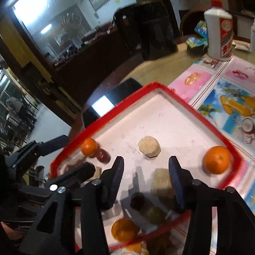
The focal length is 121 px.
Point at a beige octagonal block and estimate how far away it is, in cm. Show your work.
Position in the image: (149, 147)
Edge pixels: (141, 138), (158, 155)
Size in the image = sqrt((158 - 141)**2 + (155 - 138)**2) = 24 px
Actual size ~ 3.3 cm
Depth = focal length * actual size / size in the image = 121 * 3.3 / 24 = 16.6 cm
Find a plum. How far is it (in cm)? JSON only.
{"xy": [137, 200], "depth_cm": 13.6}
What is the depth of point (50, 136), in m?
1.844
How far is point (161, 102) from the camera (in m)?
0.222
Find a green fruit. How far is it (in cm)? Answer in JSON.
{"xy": [155, 214], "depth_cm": 11.9}
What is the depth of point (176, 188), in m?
0.084
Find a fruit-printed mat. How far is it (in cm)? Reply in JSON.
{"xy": [245, 110], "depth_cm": 16.5}
